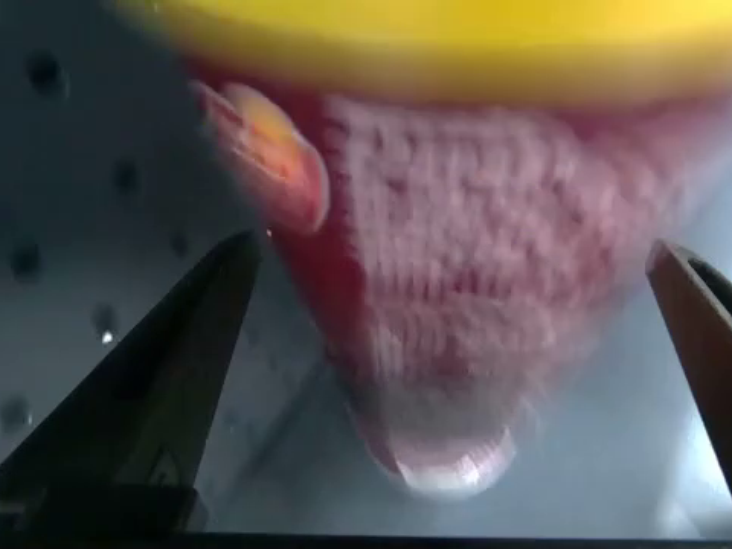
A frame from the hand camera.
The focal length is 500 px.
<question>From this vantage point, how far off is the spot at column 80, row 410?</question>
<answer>3.1 inches</answer>
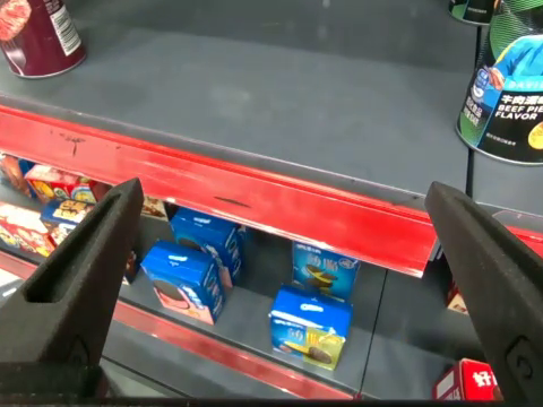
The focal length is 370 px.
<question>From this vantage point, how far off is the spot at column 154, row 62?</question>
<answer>13.0 inches</answer>
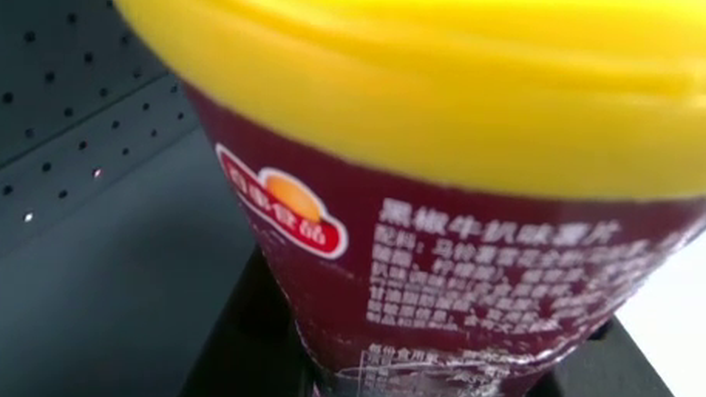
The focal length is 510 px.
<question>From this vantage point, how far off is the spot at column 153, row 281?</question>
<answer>13.4 inches</answer>
